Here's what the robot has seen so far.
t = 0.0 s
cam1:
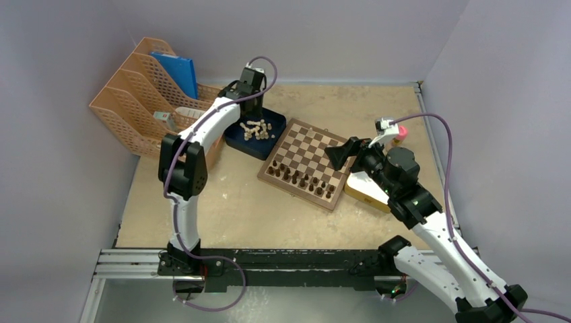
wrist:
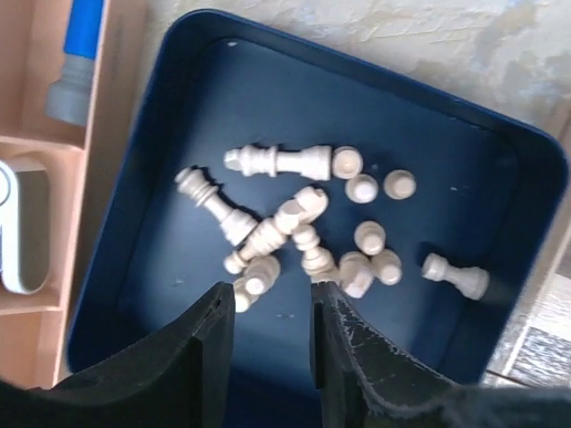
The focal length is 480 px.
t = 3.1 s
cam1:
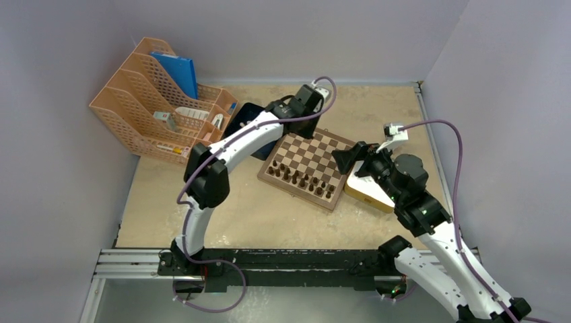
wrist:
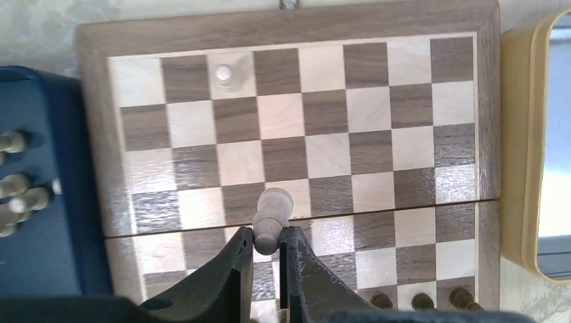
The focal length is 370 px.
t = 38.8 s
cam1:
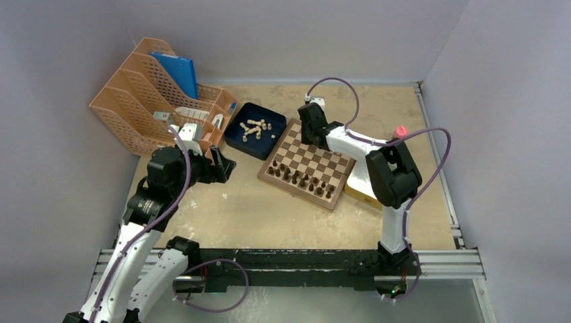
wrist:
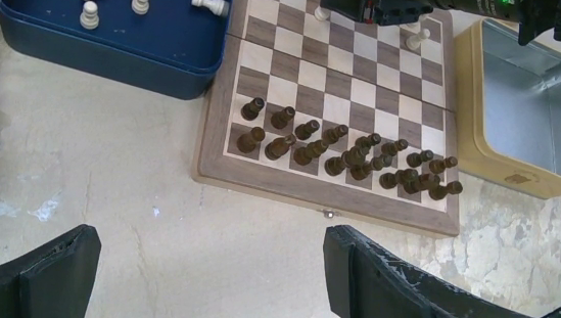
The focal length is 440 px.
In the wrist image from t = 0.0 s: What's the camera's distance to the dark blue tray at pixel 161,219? roughly 26.9 cm
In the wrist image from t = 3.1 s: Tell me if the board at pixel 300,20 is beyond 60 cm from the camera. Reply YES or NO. NO
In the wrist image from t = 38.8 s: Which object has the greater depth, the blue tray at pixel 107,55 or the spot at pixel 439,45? the spot at pixel 439,45
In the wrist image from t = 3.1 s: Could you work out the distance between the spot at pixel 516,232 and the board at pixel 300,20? roughly 21.2 cm
